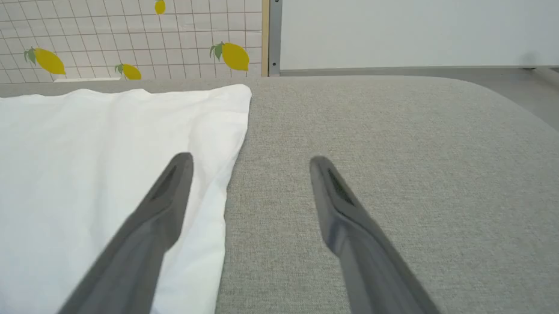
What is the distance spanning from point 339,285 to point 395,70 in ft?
3.60

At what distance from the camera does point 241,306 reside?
168mm

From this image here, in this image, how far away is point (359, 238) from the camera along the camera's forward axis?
7.8cm

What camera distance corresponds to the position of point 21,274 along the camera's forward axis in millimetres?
164

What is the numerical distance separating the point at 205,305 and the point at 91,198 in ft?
0.41

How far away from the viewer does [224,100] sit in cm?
33.4

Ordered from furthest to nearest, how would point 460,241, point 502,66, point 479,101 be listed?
point 502,66 → point 479,101 → point 460,241

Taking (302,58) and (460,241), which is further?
(302,58)

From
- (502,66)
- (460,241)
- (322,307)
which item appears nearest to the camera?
(322,307)

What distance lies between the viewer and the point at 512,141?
13.04 inches

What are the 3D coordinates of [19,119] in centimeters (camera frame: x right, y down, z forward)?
(-28.3, -4.0, 28.3)

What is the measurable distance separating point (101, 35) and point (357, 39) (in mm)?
833

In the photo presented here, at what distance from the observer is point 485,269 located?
209 millimetres

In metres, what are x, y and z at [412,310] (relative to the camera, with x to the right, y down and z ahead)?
(0.025, 0.029, 0.061)

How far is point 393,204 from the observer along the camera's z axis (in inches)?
9.21

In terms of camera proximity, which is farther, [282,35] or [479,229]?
[282,35]

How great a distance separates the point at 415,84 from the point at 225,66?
622 millimetres

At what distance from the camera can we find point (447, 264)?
205mm

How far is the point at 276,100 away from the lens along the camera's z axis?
351 millimetres

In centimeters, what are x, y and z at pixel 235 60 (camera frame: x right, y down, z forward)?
(-13.5, -29.9, 89.1)

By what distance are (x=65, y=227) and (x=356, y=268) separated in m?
0.20

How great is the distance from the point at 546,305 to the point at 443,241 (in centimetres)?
6.4

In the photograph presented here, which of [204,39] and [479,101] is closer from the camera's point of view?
[479,101]
